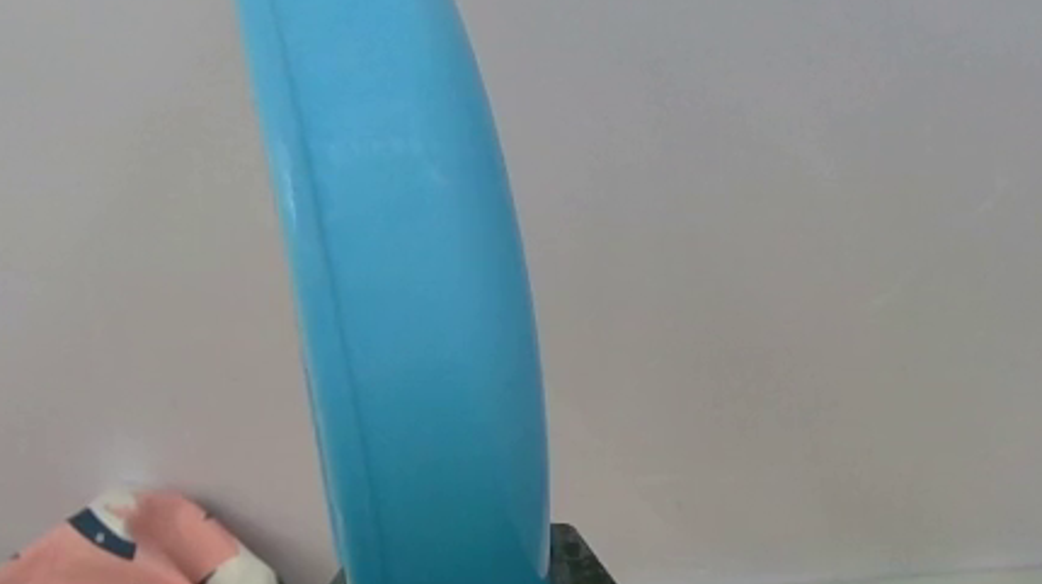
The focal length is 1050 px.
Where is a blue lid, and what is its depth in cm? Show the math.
Location: (379, 132)
Edge pixels: (305, 354), (529, 312)
Span in the image = sqrt((529 - 305)^2 + (354 - 312)^2) = 228 px
Actual span: about 2.0 cm
Depth = focal length * actual span / span in the image = 1050 * 2.0 / 228 = 9.2 cm
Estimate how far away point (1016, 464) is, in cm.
61.0
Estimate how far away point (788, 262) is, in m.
0.534
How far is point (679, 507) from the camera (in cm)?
65.5
